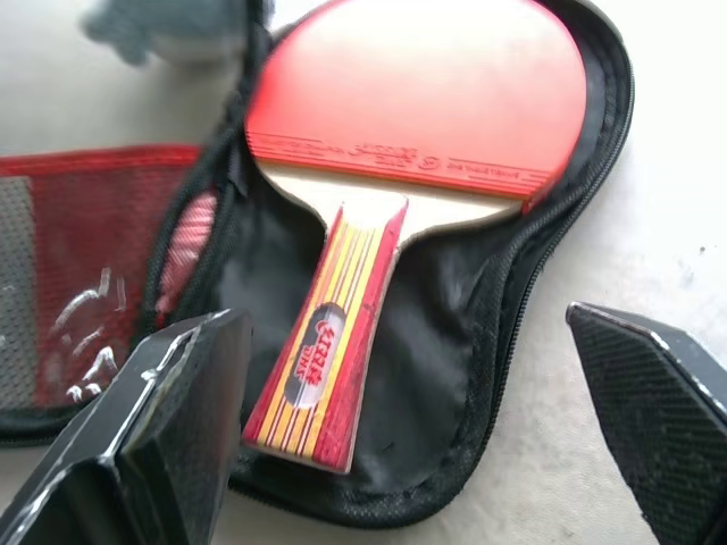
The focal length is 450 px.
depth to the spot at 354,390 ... 13 cm.
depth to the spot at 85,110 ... 25 cm.
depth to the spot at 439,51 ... 20 cm.
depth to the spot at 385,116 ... 18 cm.
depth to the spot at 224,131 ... 20 cm.
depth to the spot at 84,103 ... 26 cm.
